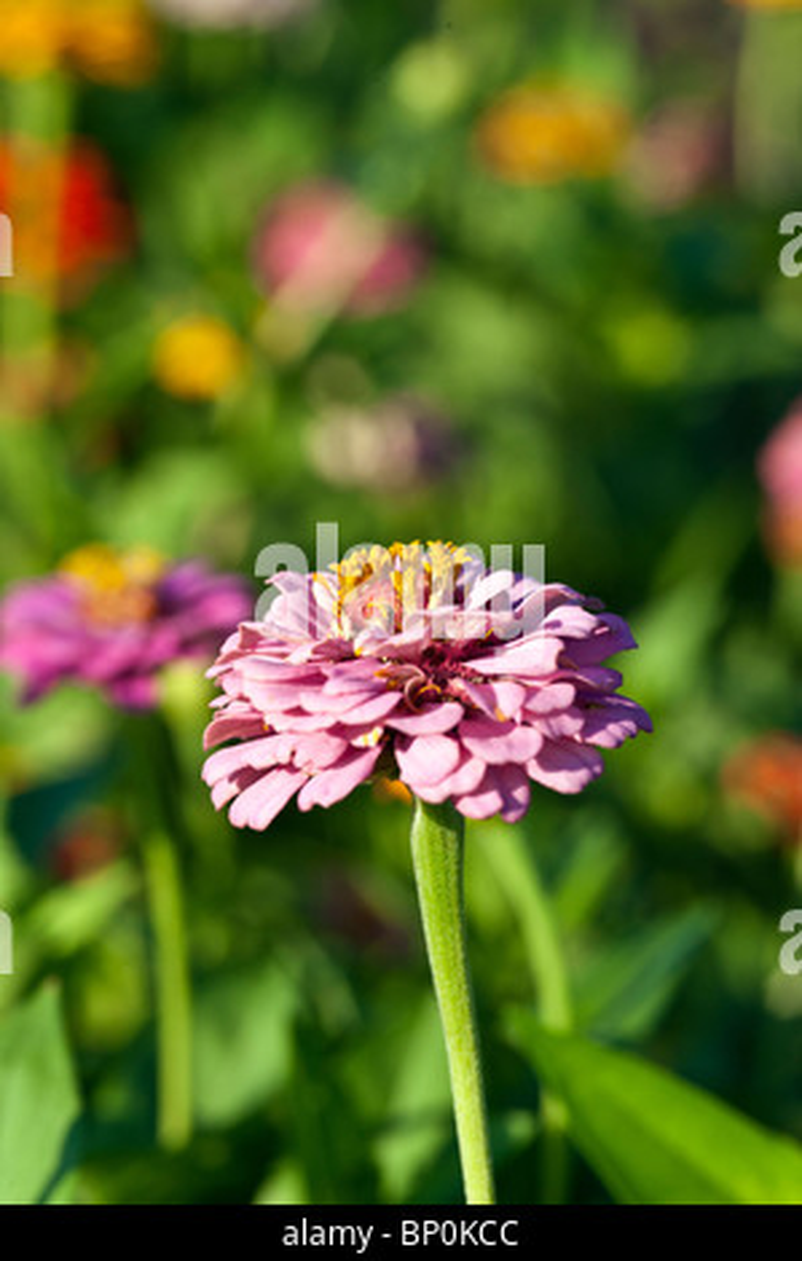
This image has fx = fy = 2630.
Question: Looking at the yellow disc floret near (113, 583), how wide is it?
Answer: Approximately 0.9 inches.

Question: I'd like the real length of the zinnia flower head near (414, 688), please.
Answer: That's around 2.6 inches.

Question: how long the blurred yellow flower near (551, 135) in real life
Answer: Roughly 2.2 inches at its longest.

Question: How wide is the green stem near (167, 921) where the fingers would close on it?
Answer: Around 0.3 inches across.

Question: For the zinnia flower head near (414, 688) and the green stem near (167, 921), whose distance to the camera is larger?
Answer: The green stem.

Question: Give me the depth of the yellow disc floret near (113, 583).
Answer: The camera is 23.0 inches from the yellow disc floret near (113, 583).

